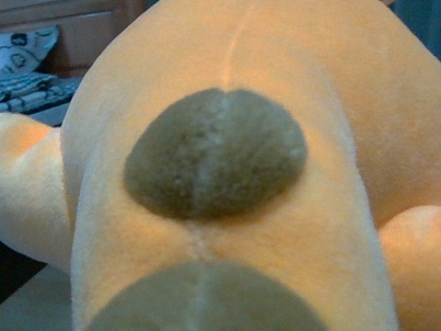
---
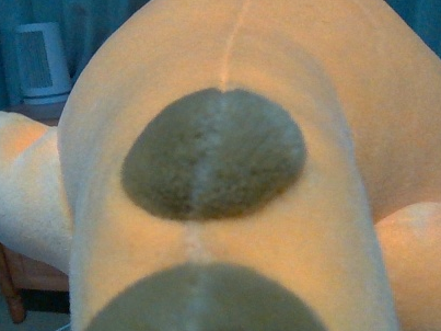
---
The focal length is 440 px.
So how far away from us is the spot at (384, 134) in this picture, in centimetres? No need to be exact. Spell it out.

ten centimetres

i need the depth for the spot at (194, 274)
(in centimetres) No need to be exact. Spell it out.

seven centimetres

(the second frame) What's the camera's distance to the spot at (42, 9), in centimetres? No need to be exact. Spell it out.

one hundred ten centimetres

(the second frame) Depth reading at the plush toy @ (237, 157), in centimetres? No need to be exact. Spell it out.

eight centimetres

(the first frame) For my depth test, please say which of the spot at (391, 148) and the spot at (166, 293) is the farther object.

the spot at (391, 148)

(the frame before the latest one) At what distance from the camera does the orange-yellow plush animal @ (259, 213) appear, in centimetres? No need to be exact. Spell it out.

seven centimetres

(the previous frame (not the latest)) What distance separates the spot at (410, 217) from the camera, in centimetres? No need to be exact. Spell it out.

ten centimetres

